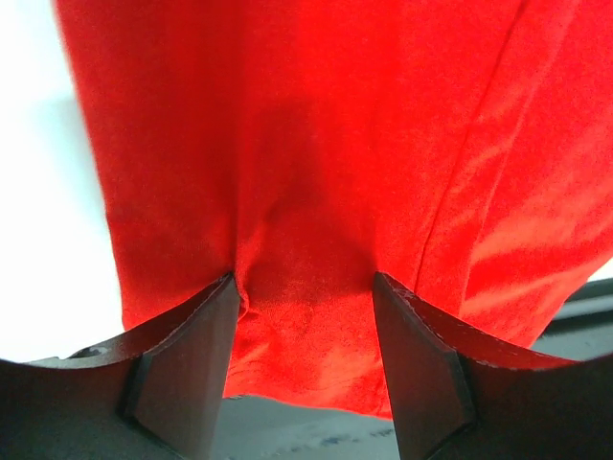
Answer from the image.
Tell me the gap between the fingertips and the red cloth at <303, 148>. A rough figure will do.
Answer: 2 inches
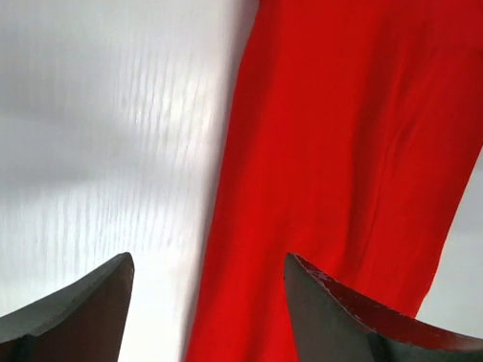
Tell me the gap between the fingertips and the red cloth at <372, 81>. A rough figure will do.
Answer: 6 inches
